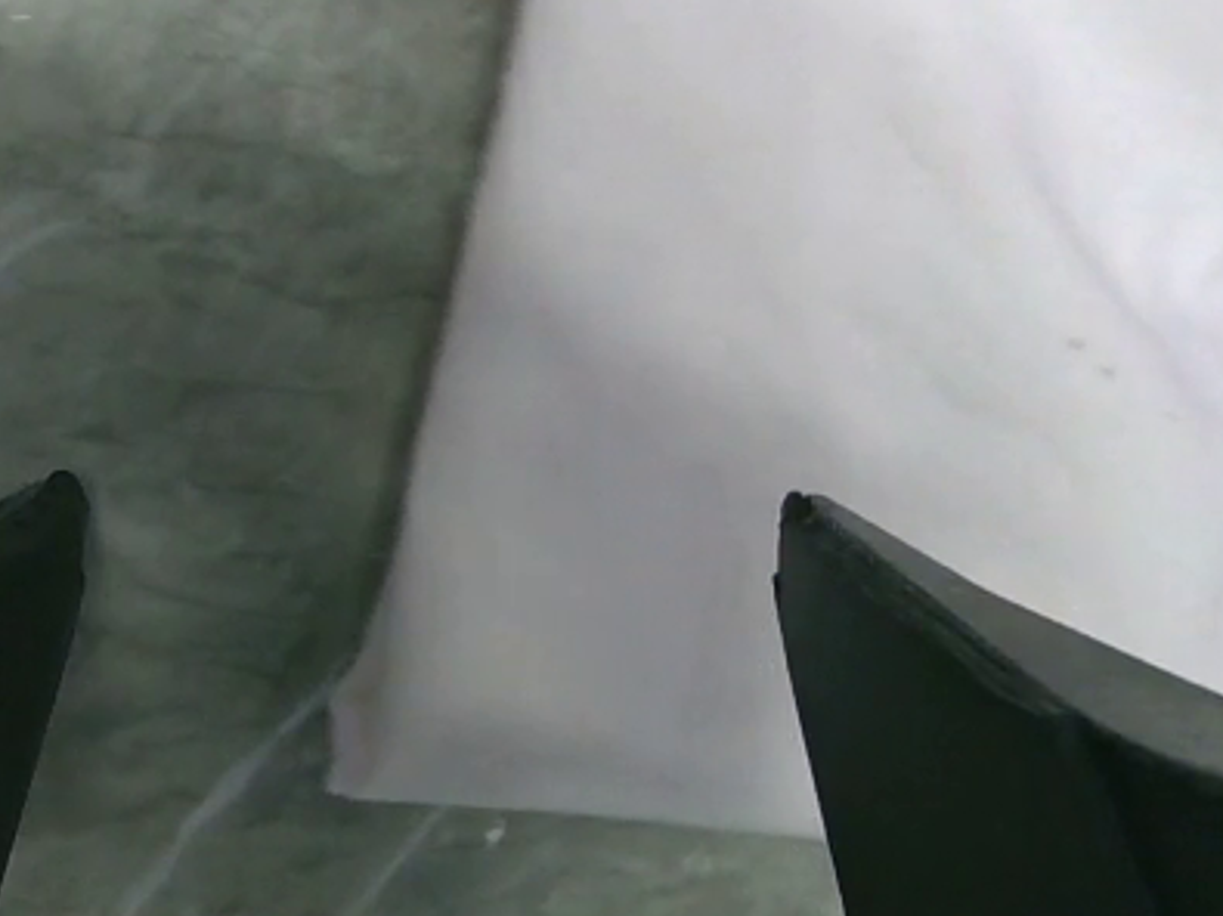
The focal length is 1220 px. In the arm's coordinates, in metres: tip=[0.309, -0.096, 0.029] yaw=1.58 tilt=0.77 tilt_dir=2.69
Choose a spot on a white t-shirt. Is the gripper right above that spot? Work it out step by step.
White t-shirt: at (973, 177)
Where the gripper would land: (375, 471)
Error right in the image ~ 0.099 m
Error up in the image ~ 0.038 m
Image right, in the arm's axes = (cos(yaw), sin(yaw)) = (cos(1.58), sin(1.58)) = (-0.009, 1.000)
Image up, in the arm's axes = (-sin(yaw), cos(yaw)) = (-1.000, -0.009)
Move = error right * image right + error up * image up = 0.099 * (-0.009, 1.000) + 0.038 * (-1.000, -0.009) = (-0.039, 0.099) m
Target = tip + move = (0.309, -0.096) + (-0.039, 0.099) = (0.270, 0.003) m
Distance to move = sqrt((-0.039)**2 + 0.099**2) = 0.106 m
Lined up (within 0.02 m)? 0.106 >= 0.02, so no
